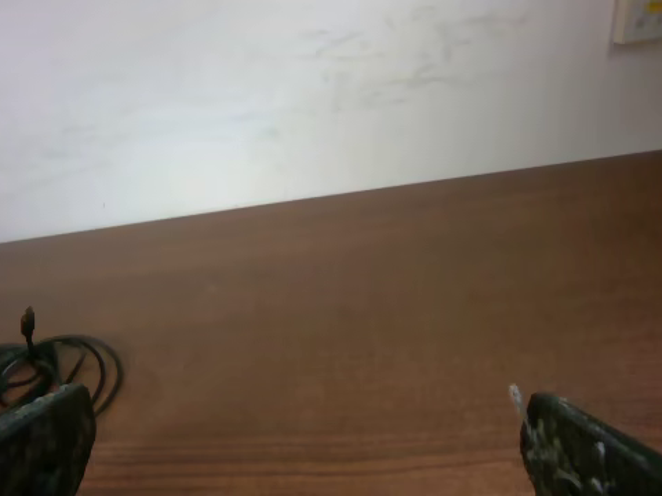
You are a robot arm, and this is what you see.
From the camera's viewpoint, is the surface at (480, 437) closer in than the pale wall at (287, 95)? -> Yes.
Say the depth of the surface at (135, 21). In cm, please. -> From the lens, the surface at (135, 21) is about 52.1 centimetres away.
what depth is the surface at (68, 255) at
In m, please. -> The distance from the camera to the surface at (68, 255) is 0.588 metres.
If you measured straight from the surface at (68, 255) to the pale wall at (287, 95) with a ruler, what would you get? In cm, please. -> The actual distance between the surface at (68, 255) and the pale wall at (287, 95) is close to 36.4 centimetres.
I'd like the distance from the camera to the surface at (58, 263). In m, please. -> The estimated depth of the surface at (58, 263) from the camera is 0.572 metres.
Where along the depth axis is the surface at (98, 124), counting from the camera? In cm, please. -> Looking through the camera, the surface at (98, 124) is about 58.0 centimetres away.
